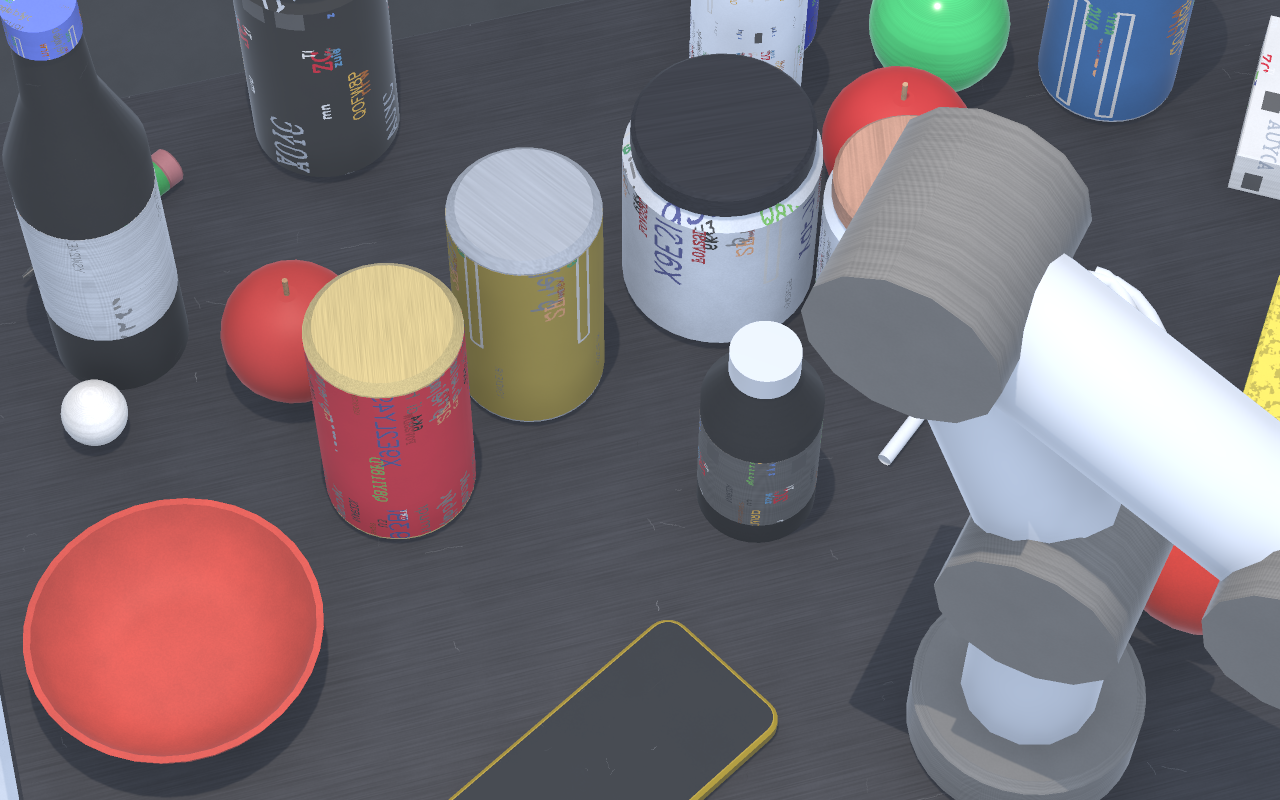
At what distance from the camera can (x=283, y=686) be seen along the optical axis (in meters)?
1.221

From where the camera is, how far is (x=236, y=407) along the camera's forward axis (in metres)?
1.313

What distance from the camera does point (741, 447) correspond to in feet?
3.982

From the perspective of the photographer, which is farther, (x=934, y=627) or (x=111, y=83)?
(x=111, y=83)

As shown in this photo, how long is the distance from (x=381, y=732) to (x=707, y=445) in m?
0.182

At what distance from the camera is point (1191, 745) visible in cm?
122.5

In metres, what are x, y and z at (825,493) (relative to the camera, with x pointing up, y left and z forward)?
(-0.041, -0.082, 1.290)

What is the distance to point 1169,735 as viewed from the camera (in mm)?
1228

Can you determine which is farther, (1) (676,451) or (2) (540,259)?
(1) (676,451)

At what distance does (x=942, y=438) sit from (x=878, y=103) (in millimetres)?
323

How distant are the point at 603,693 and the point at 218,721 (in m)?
0.161

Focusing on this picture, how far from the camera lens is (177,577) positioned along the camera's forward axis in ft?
4.131

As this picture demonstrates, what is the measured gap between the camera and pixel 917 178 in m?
0.981

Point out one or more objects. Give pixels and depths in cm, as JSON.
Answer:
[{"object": "can", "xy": [391, 399], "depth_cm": 117.8}, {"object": "bottle", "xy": [89, 205], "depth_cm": 120.3}]

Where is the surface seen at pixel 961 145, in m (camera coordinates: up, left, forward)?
(0.085, -0.108, 0.983)

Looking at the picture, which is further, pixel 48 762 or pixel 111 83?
pixel 111 83

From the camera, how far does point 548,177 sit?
123.1 cm

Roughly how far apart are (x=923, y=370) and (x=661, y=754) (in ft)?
0.952
